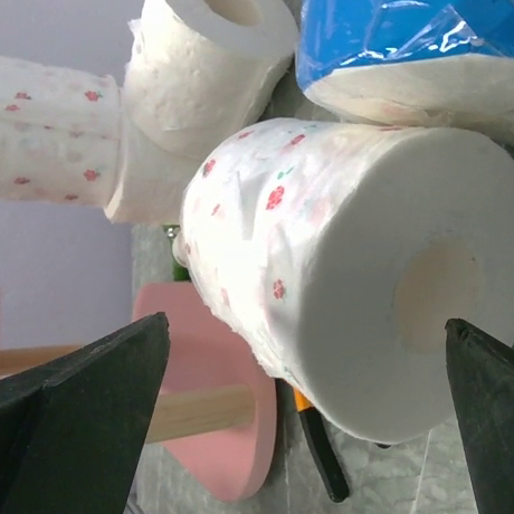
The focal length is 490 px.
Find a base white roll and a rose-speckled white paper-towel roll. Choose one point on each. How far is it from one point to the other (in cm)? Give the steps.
Base white roll: at (213, 47), depth ≈ 30.0 cm
Rose-speckled white paper-towel roll: at (26, 112), depth ≈ 34.0 cm
Difference across the image ≈ 14.5 cm
Depth difference = 34.0 - 30.0 = 4.0 cm
Straight-line distance = √(difference across the image² + depth difference²) = √(14.5² + 4.0²) = 15.0 cm
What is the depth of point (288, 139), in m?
0.183
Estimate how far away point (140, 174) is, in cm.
37.3
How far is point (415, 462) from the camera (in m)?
0.247
